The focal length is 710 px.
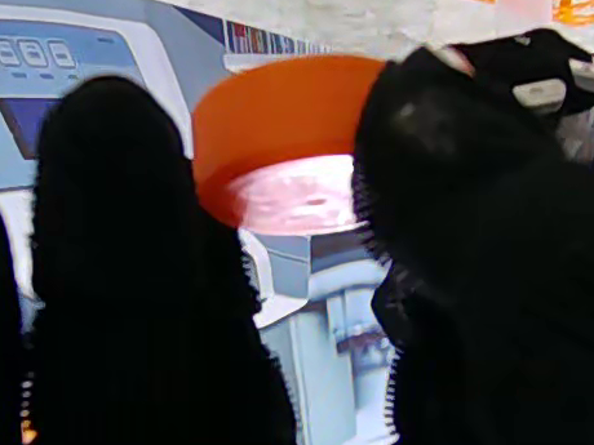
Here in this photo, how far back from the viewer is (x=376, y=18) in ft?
2.43

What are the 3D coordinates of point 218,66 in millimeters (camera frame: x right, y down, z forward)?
(-109, -212, 995)

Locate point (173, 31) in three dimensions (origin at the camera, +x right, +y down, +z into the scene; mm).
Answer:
(-158, -240, 919)

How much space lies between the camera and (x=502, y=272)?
0.07m

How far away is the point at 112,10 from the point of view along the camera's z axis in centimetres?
82.5

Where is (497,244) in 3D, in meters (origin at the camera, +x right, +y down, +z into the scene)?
(0.019, 0.002, 0.069)

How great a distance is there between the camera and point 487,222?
7.1 cm

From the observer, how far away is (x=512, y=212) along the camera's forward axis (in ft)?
0.23

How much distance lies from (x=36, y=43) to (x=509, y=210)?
0.74 meters

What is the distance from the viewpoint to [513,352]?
0.06 meters

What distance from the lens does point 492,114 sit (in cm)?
8.3

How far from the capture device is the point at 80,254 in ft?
0.29

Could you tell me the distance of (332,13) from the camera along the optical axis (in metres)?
0.71
